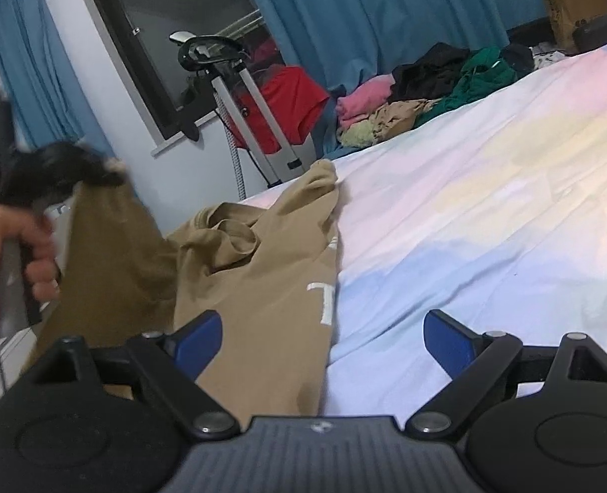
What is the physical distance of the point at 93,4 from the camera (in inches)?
56.29

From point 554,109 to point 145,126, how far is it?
5.929 ft

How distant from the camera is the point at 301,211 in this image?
0.385 metres

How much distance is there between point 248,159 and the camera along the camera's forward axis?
1681 mm

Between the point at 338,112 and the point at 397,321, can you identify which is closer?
the point at 397,321

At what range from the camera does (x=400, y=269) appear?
28.6 cm

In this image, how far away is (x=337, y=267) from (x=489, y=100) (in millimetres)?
368

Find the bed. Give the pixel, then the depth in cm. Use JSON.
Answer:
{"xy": [542, 197], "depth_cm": 25.8}

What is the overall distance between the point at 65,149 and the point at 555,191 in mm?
388

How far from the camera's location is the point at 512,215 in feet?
0.866

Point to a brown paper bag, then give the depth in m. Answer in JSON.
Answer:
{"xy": [575, 8], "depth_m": 0.896}

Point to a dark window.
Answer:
(165, 29)

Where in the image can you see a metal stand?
(243, 108)

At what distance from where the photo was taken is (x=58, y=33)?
145.5cm

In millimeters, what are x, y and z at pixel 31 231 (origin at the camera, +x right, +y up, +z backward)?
(-188, 7, -204)

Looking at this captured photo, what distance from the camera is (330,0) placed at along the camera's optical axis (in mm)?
1265

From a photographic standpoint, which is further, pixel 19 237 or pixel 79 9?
pixel 79 9

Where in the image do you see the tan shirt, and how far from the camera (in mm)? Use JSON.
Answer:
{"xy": [263, 297], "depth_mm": 327}

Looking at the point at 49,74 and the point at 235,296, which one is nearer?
the point at 235,296

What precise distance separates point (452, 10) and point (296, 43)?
67.9 centimetres

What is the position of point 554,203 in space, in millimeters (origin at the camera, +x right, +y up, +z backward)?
(199, 32, -244)

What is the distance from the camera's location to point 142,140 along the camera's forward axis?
5.680ft
